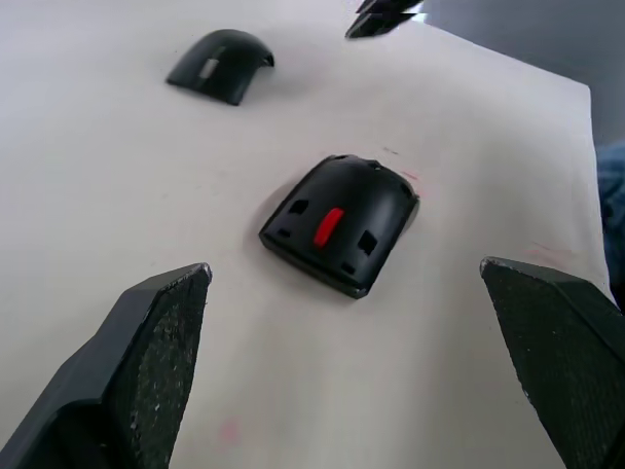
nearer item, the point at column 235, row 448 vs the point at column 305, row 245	the point at column 235, row 448
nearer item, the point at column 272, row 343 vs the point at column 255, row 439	the point at column 255, row 439
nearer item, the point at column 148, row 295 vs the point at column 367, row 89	the point at column 148, row 295
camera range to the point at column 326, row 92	0.346 m
